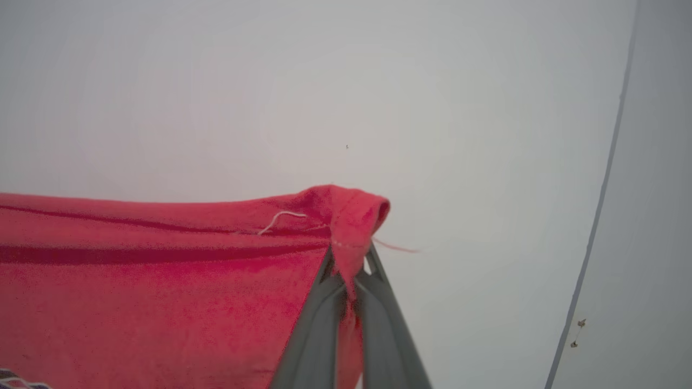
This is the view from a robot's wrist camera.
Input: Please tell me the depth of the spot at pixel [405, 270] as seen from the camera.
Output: 0.274 meters
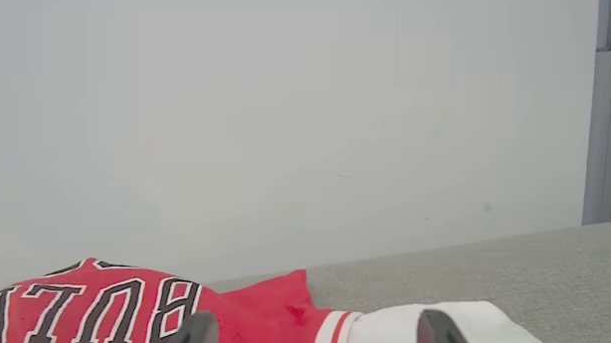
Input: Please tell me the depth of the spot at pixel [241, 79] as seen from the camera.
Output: 0.487 meters
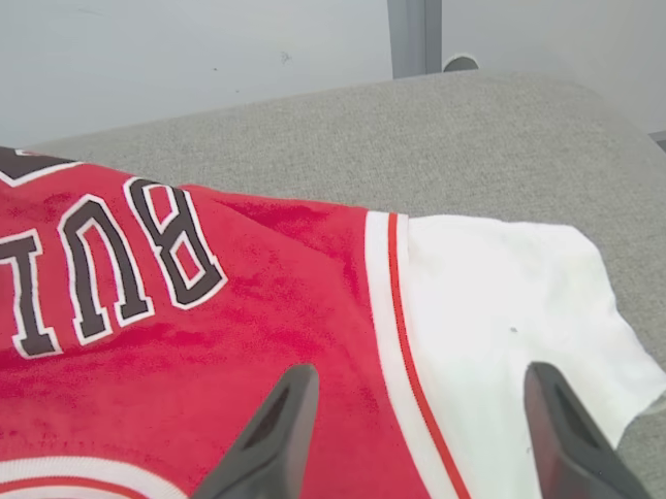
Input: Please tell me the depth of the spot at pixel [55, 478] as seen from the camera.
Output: 0.177 meters
